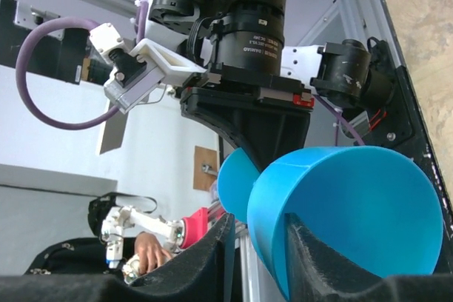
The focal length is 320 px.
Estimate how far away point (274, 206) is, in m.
0.143
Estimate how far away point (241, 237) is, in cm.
90.4
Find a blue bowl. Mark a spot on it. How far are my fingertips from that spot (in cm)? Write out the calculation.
Where the fingertips would meet: at (259, 215), depth ≈ 15.0 cm
Blue bowl: at (357, 192), depth ≈ 16.1 cm
Forward = object depth - fingertip depth = 16.1 - 15.0 = 1.1 cm
Right of the fingertips ≈ 4.9 cm
Down from the fingertips ≈ -1.1 cm
Distance = √(forward² + right² + down²) = √(1.1² + 4.9² + (-1.1)²) = 5.1 cm
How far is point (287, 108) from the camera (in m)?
0.264
